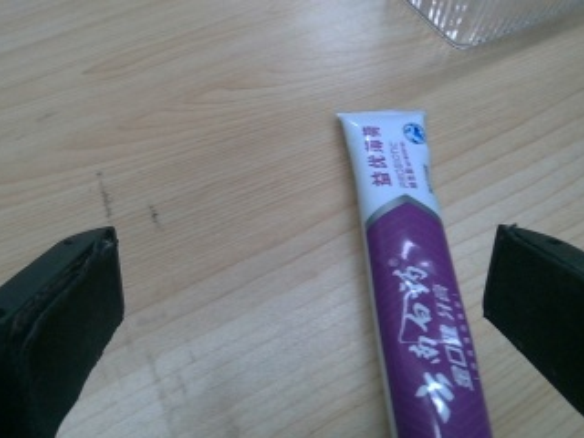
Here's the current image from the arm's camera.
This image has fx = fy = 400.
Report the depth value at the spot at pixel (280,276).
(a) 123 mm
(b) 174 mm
(b) 174 mm

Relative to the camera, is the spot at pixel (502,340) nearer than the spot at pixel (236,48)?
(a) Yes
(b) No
(a) Yes

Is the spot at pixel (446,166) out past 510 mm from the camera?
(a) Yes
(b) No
(b) No

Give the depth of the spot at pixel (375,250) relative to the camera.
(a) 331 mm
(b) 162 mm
(b) 162 mm

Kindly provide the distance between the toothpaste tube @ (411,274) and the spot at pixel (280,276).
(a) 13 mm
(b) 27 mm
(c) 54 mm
(c) 54 mm

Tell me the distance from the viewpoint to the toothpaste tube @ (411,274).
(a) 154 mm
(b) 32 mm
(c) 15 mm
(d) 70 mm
(a) 154 mm

